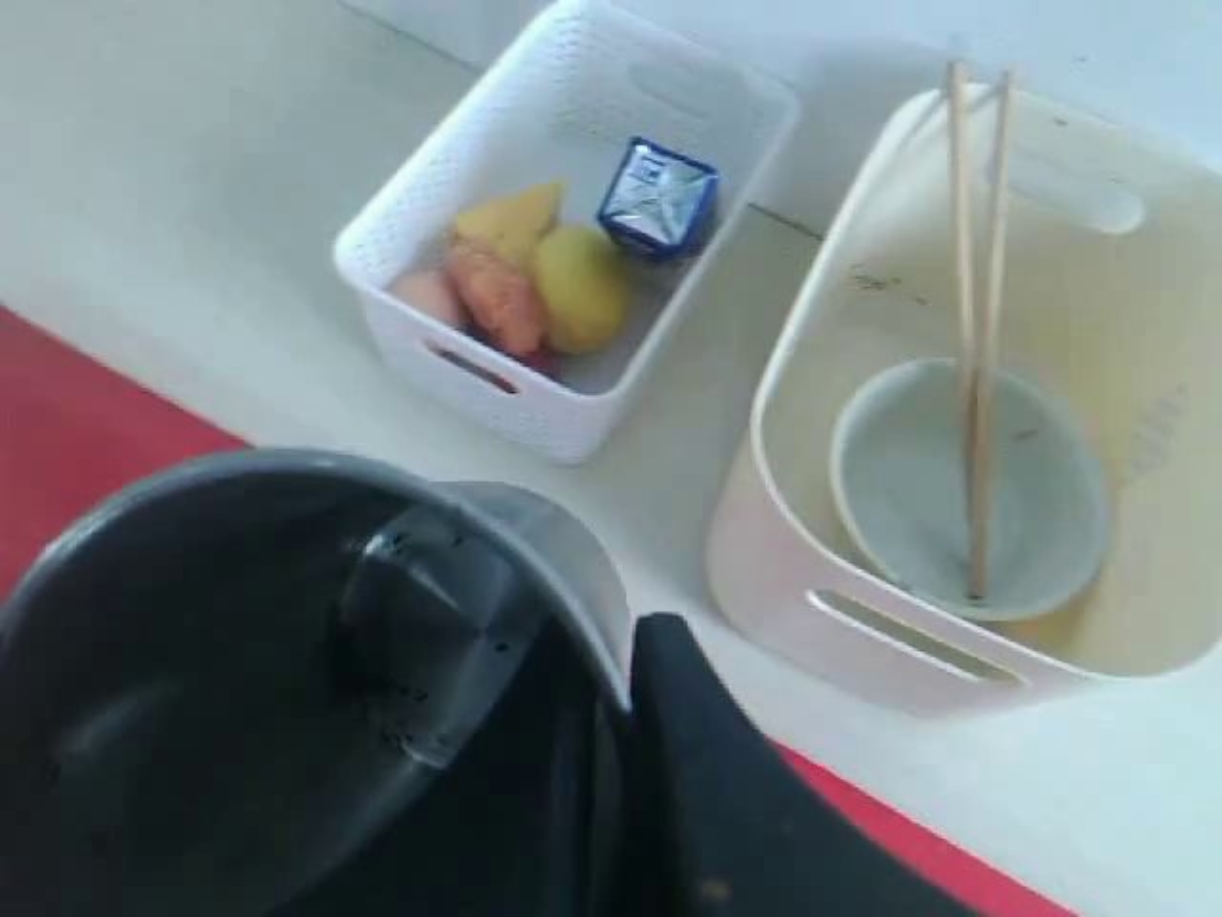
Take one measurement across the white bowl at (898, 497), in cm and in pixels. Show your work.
Real size: about 12.8 cm
Edge pixels: (867, 384), (1070, 599)
Apparent size = sqrt((1070 - 867)^2 + (599 - 384)^2) = 296 px
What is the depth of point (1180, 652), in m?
0.32
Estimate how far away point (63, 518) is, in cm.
42.7
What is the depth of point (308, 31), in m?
0.59
